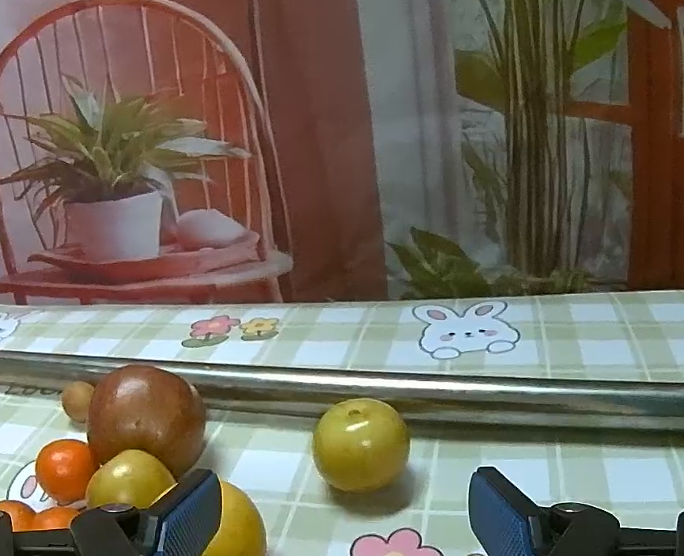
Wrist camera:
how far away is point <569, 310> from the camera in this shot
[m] 0.424
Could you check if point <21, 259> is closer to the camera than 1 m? yes
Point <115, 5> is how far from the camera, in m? 0.585
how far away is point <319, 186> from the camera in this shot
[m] 0.652
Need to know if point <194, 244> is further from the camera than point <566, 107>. yes
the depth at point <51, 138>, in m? 0.661
